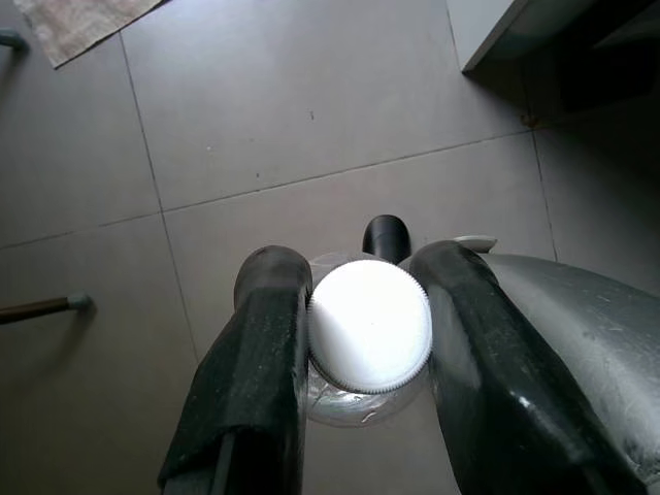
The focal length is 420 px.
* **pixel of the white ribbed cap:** (370, 322)
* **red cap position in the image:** No red cap visible
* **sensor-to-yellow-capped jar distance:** Not in the image
